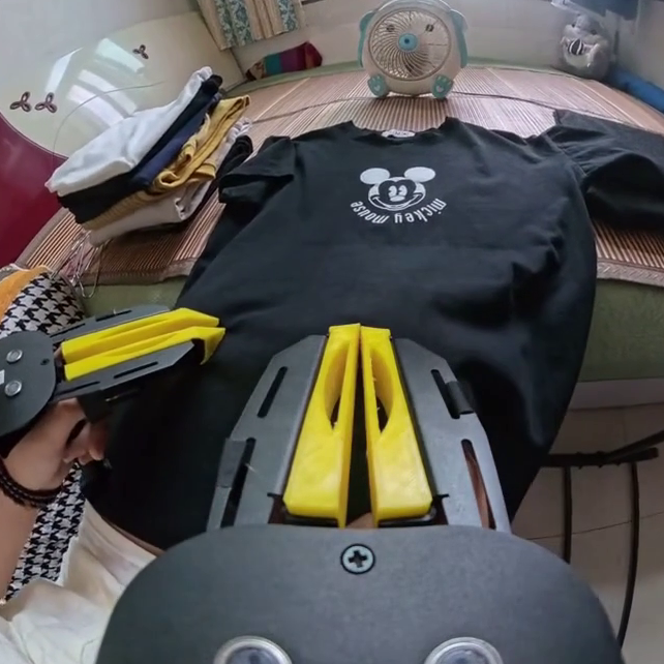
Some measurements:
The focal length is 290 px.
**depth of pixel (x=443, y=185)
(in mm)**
408 mm

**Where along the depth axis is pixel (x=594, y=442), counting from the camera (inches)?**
21.9 in

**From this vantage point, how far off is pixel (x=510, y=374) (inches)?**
9.1 in

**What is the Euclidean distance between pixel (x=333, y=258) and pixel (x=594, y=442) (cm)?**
85.0 cm

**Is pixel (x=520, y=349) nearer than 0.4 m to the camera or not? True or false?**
true

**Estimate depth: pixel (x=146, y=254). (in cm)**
54.7 cm

